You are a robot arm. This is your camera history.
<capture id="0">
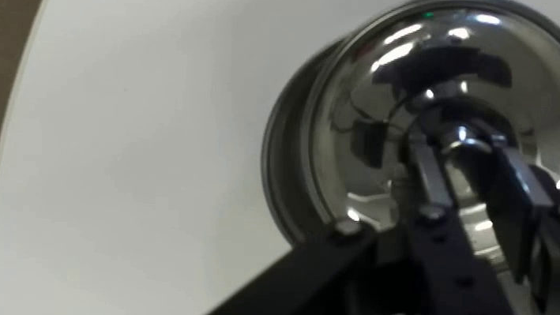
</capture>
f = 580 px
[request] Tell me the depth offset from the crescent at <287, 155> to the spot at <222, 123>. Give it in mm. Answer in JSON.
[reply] {"estimate_mm": 52}
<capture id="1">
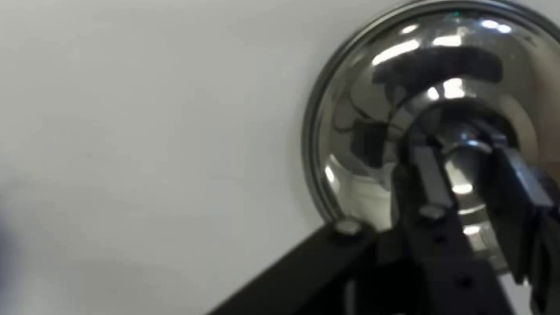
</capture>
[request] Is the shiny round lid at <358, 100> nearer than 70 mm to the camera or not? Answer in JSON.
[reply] {"estimate": false}
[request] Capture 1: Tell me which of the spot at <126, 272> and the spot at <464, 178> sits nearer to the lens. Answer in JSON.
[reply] {"estimate": "spot at <464, 178>"}
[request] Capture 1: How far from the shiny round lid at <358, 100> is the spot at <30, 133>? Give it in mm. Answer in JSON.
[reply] {"estimate_mm": 111}
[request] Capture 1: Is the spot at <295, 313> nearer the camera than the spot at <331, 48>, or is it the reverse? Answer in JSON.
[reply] {"estimate": "spot at <295, 313>"}
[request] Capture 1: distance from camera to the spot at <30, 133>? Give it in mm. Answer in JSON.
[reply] {"estimate_mm": 206}
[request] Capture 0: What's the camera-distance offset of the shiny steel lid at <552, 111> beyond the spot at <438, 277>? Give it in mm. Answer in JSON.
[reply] {"estimate_mm": 71}
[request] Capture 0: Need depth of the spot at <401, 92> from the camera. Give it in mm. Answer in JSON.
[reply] {"estimate_mm": 176}
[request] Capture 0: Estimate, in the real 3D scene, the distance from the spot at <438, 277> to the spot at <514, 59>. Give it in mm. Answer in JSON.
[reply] {"estimate_mm": 96}
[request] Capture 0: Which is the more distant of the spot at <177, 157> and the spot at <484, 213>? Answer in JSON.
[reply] {"estimate": "spot at <177, 157>"}
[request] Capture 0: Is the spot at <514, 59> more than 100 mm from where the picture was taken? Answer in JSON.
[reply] {"estimate": true}
